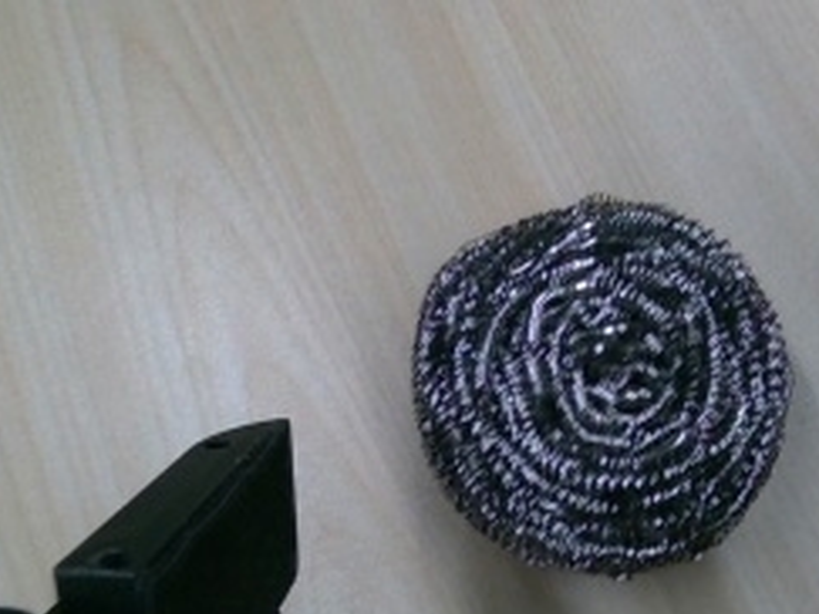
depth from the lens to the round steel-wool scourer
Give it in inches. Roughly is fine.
4 inches.
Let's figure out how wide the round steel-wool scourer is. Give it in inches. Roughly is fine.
2 inches wide.
